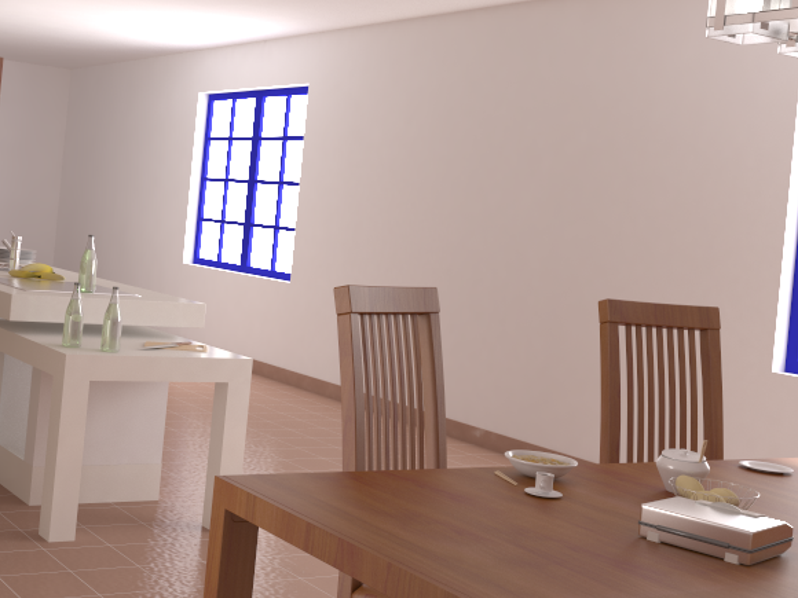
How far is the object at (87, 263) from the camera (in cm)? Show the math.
Endpoints: (89, 234), (85, 292)
Actual size: about 23.8 cm
Size in pixels = sqrt((89 - 85)^2 + (292 - 234)^2) = 58 px
Focal length: about 1220 px
Depth = focal length * actual size / size in pixels = 1220 * 23.8 / 58 = 500.6 cm
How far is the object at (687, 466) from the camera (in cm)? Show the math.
Endpoints: (660, 477), (705, 455)
Actual size: about 9.3 cm
Size in pixels = sqrt((705 - 660)^2 + (477 - 455)^2) = 50 px
Depth = focal length * actual size / size in pixels = 1220 * 9.3 / 50 = 226.9 cm
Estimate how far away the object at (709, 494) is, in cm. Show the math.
Endpoints: (673, 481), (757, 499)
Actual size: about 15.1 cm
Size in pixels = sqrt((757 - 673)^2 + (499 - 481)^2) = 86 px
Depth = focal length * actual size / size in pixels = 1220 * 15.1 / 86 = 214.2 cm
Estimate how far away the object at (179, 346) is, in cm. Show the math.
Endpoints: (144, 344), (207, 346)
Actual size: about 24.2 cm
Size in pixels = sqrt((207 - 144)^2 + (346 - 344)^2) = 63 px
Depth = focal length * actual size / size in pixels = 1220 * 24.2 / 63 = 468.6 cm
